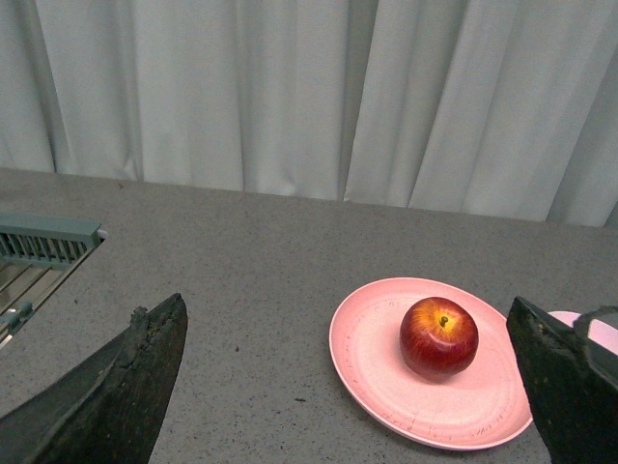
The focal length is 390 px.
**Estimate the straight-line distance from the gripper tips to the apple.**
From the end effector fingertips to the apple it is 0.318 metres.

**Which way in the onboard image, up or down, gets the tool pointing at the plate near (479, 410)?**
The gripper, to aim squarely at the plate near (479, 410), must move in the image down.

**My fingers vs the plate near (479, 410): how far apart, left to right?**
Laterally, the plate near (479, 410) lies away from the gripper tips by 0.162 metres right.

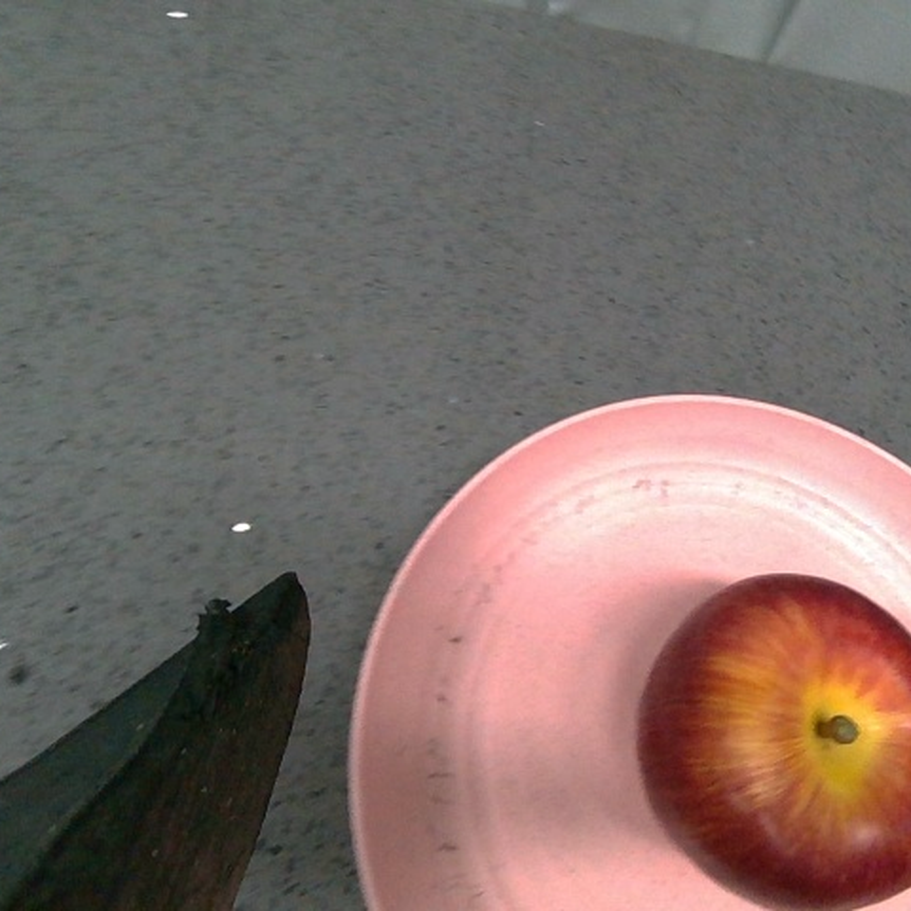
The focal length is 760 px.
**Estimate the straight-line distance from the gripper tips to the apple.**
From the end effector fingertips to the apple it is 0.092 metres.

**Which way in the onboard image, up or down, gets the tool pointing at the plate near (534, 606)?**
The gripper, to aim squarely at the plate, must move in the image down.

**My fingers vs the plate: how far apart, left to right?**
Laterally, the plate lies away from the gripper tips by 0.014 metres left.

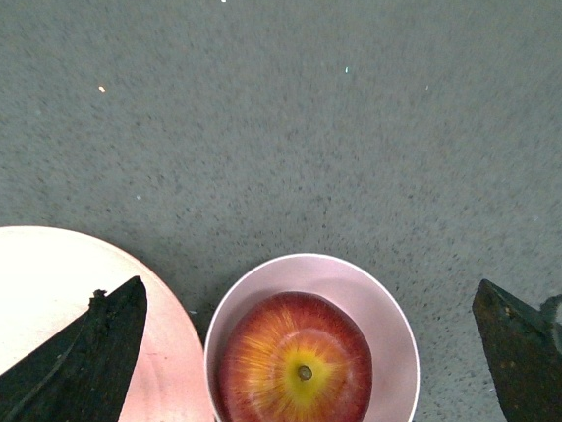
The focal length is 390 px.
**Estimate the straight-line distance from the gripper tips to the apple.**
From the end effector fingertips to the apple it is 0.096 metres.

**My fingers vs the plate near (28, 279): how far apart, left to right?**
Laterally, the plate near (28, 279) lies away from the gripper tips by 0.159 metres left.

